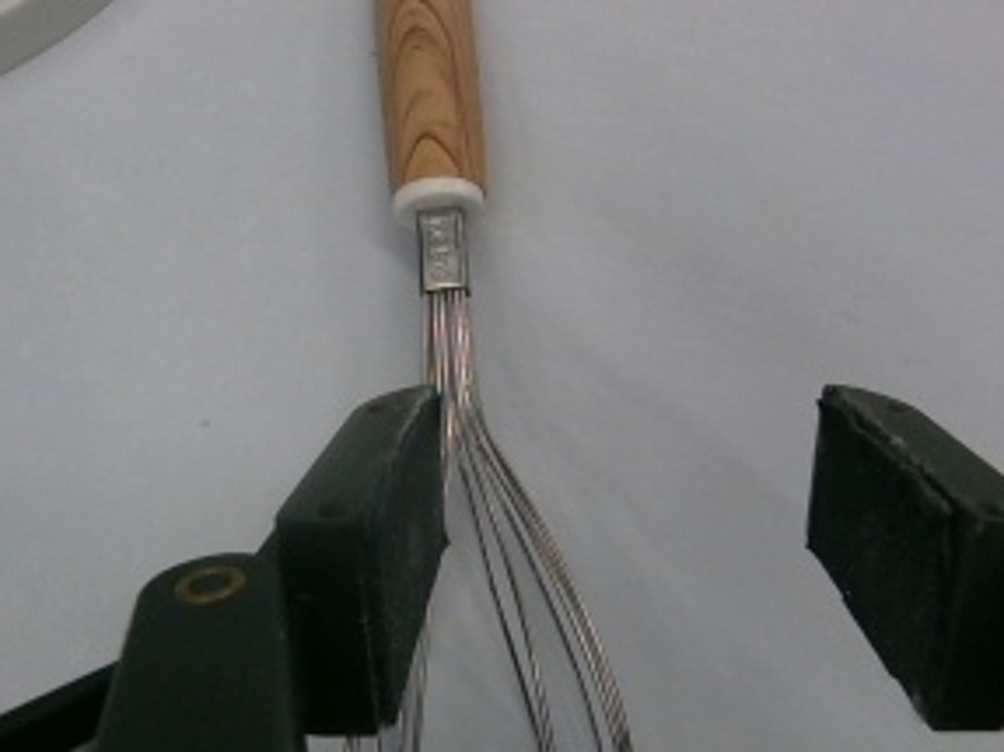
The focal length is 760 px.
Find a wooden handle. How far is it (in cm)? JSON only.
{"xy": [435, 36], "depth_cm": 16.8}
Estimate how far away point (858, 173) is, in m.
0.197
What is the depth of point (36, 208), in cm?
16.9
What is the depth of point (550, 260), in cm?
18.0
